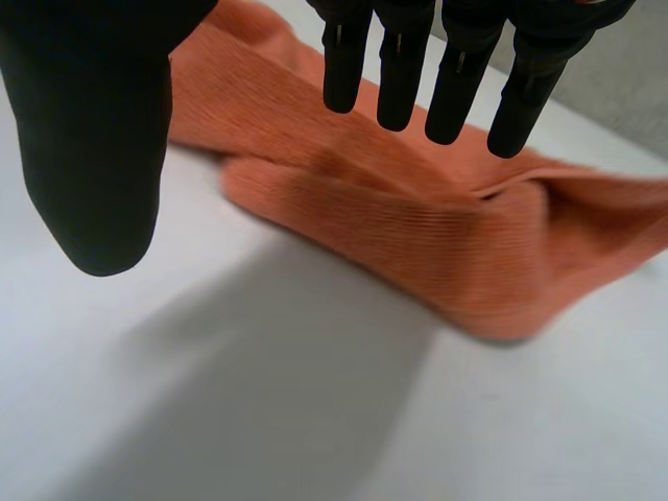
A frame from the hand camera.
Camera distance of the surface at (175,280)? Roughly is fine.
17 centimeters.
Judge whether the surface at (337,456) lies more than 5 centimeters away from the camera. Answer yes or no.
Yes.
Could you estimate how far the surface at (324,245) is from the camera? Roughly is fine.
21 centimeters.
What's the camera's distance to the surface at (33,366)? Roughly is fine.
13 centimeters.
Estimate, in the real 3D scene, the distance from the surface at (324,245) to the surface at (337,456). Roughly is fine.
10 centimeters.
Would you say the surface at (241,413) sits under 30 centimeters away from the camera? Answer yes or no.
Yes.
